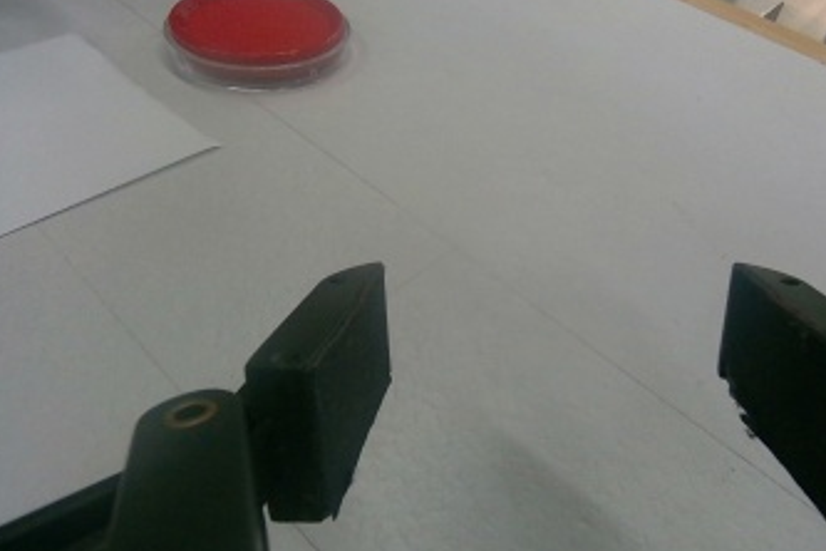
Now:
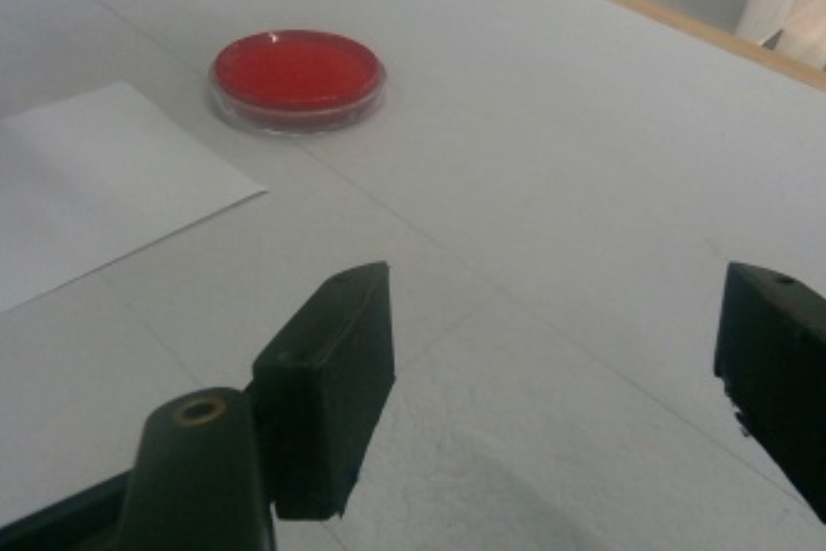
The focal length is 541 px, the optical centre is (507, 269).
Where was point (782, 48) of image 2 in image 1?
[783, 20]
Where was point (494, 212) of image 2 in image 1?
[457, 171]
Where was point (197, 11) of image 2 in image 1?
out of view
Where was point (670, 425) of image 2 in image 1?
[625, 387]
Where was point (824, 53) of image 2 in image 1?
[825, 25]
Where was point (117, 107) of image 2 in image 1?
[65, 60]
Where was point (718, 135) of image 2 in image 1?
[696, 98]
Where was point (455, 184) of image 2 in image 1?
[417, 143]
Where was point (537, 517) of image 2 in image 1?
[478, 477]
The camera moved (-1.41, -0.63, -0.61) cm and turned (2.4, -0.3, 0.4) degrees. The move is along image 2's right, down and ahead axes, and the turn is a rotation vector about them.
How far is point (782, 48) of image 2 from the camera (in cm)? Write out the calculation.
Same point in image 1: (783, 20)
Lens distortion: small
With the camera's turn undone = (783, 20) rotated by (-2.4, 0.3, -0.4) degrees = (780, 44)
Disparity in y = 44 − 48 = -4 px, too small to triangulate
Depth by eye ≈ 204.8 cm
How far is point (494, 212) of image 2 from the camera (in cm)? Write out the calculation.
Same point in image 1: (457, 171)
Lens distortion: small
With the camera's turn undone = (457, 171) rotated by (-2.4, 0.3, -0.4) degrees = (460, 195)
Disparity in x = 460 − 494 = -34 px
Pixels from centre = 460 − 507 = -47 px
Depth = (focal length × move right − pixels from centre × move ahead) / disparity = (541 × (-1.41) − (-47) × (-0.61)) / (-34) = (-762.81 − 28.67) / (-34) = -791.48 / (-34) = 23.3 cm
